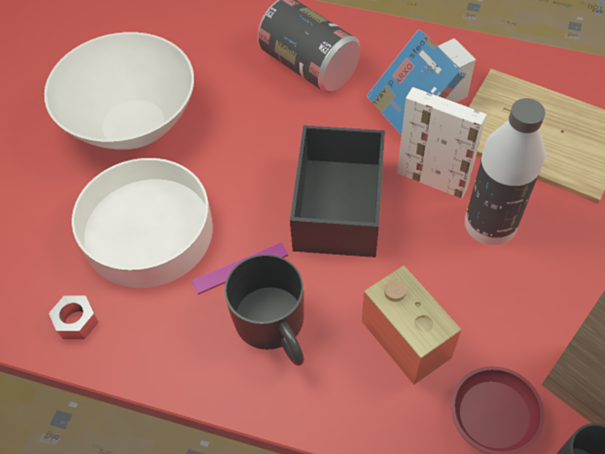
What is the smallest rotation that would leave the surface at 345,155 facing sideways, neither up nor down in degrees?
Approx. 0 deg
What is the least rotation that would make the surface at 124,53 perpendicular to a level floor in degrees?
Approx. 31 deg
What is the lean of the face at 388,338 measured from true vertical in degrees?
Approx. 0 deg
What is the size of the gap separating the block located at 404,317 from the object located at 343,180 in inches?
Approx. 2.1 in
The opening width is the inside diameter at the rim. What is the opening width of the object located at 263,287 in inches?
Approx. 2.8 in
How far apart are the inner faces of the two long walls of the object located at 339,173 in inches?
Approx. 3.2 in
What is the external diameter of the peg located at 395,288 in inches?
Approx. 0.8 in
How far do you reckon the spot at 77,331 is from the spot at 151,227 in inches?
Approx. 5.6 in
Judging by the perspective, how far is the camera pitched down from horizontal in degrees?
Approx. 56 deg
